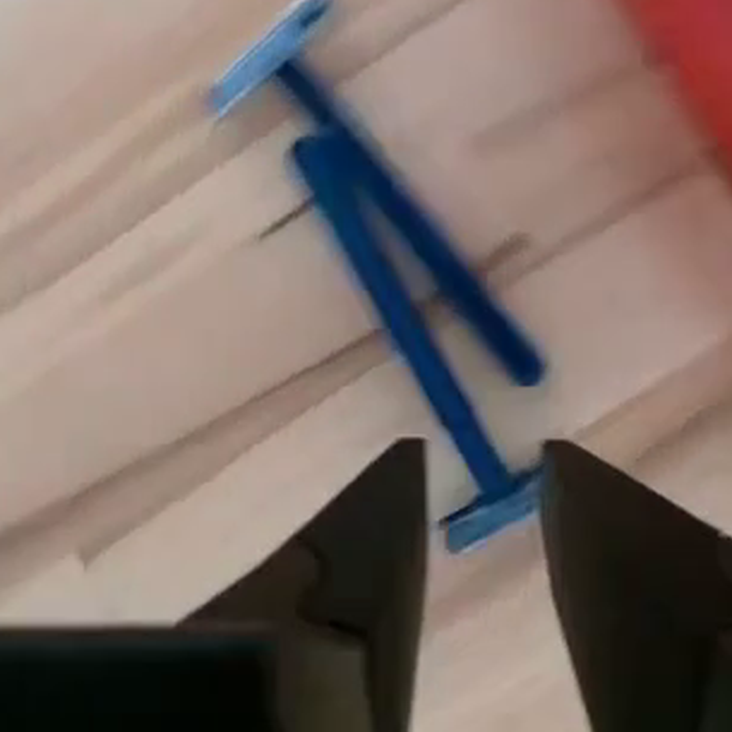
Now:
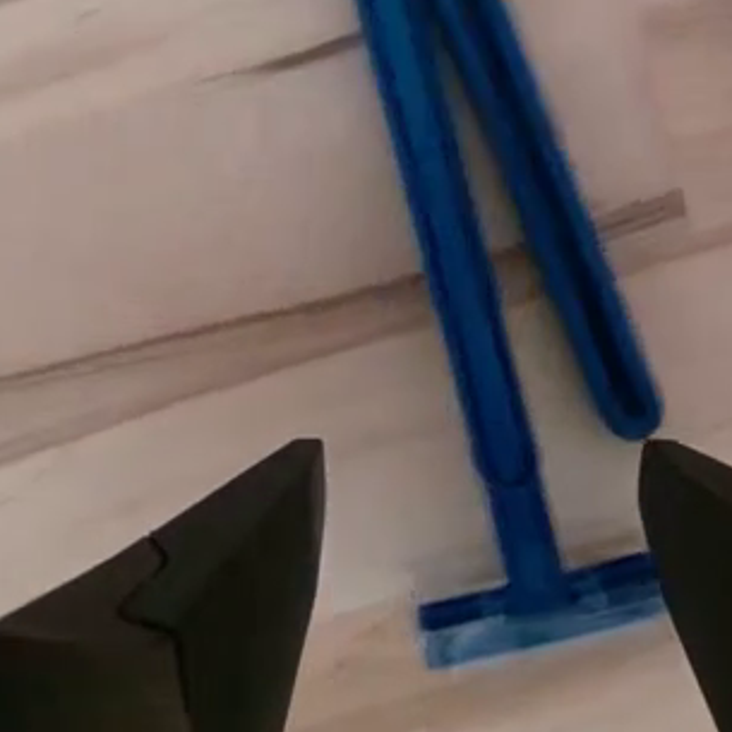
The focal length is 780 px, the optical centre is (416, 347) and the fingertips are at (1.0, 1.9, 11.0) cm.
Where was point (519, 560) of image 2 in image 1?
[483, 478]
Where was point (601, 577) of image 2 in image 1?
[532, 473]
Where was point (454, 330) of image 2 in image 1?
[408, 354]
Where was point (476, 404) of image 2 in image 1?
[431, 393]
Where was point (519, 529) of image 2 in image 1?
[477, 459]
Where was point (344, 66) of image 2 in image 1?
[308, 218]
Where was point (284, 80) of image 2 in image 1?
[276, 237]
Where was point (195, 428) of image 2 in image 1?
[279, 451]
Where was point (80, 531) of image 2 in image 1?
[230, 536]
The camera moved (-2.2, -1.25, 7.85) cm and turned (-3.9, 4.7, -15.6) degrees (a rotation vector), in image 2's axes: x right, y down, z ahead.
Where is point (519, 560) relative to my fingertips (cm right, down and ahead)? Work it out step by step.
Match in image 1: (483, 478)
Lens distortion: small
Corrected for the turn = (483, 478) rotated by (3.9, -4.7, 15.6) degrees = (389, 429)
Disparity in y = 429 - 560 = -131 px
Pixels from centre = 429 - 347 = 82 px
Depth = (focal length × move down - pixels from centre × move ahead) / disparity = (780 × (-1.25) - 82 × 7.85) / (-131) = (-975 - 643.7) / (-131) = -1618.7 / (-131) = 12.4 cm
Right of the camera = (x - centre x) × depth / focal length = (519 - 416) × 12.4 / 780 = 1.6 cm
Down from the camera = (y - centre y) × depth / focal length = (560 - 347) × 12.4 / 780 = 3.4 cm
Offset = (right, down, depth) - fingertips = (1.6, 3.4, 12.4) - (1.0, 1.9, 11.0) = (0.6, 1.5, 1.4) cm
Between the fingers? no
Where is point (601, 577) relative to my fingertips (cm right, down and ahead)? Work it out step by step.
Match in image 1: (532, 473)
Lens distortion: small
Corrected for the turn = (532, 473) rotated by (3.9, -4.7, 15.6) degrees = (437, 436)
Disparity in x = 437 - 601 = -164 px
Pixels from centre = 437 - 416 = 21 px
Depth = (focal length × move right - pixels from centre × move ahead) / disparity = (780 × (-2.2) - 21 × 7.85) / (-164) = (-1716 - 164.85) / (-164) = -1880.85 / (-164) = 11.5 cm
Right of the camera = (x - centre x) × depth / focal length = (601 - 416) × 11.5 / 780 = 2.7 cm
Down from the camera = (y - centre y) × depth / focal length = (577 - 347) × 11.5 / 780 = 3.4 cm
Offset = (right, down, depth) - fingertips = (2.7, 3.4, 11.5) - (1.0, 1.9, 11.0) = (1.7, 1.5, 0.5) cm
Between the fingers? maybe
